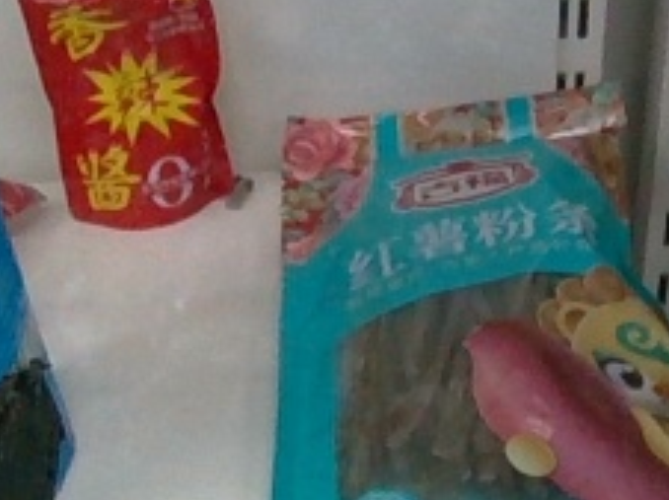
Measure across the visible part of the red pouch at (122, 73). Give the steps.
True span ≈ 9.1 cm
Edges: (49, 91), (216, 51)
Span in pixels = √((216 - 49)² + (91 - 51)²) = 172 px
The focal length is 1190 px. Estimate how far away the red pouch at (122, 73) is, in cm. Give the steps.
Depth = focal length × true span / span in pixels = 1190 × 9.1 / 172 = 63.0 cm
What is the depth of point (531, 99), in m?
0.703
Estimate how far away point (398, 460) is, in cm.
47.1
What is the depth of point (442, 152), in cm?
67.5
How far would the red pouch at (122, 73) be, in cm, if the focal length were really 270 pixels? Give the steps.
Depth = focal length × true span / span in pixels = 270 × 9.1 / 172 = 14.3 cm
